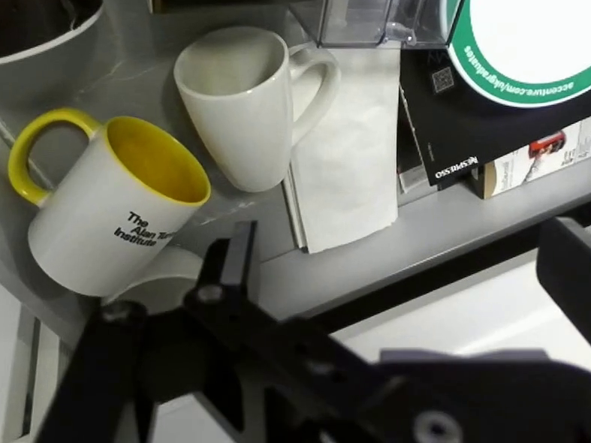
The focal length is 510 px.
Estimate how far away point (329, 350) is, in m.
0.090
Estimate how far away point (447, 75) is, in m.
0.394
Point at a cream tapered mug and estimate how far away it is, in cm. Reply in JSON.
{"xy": [243, 128], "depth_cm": 31.3}
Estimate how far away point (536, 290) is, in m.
0.304
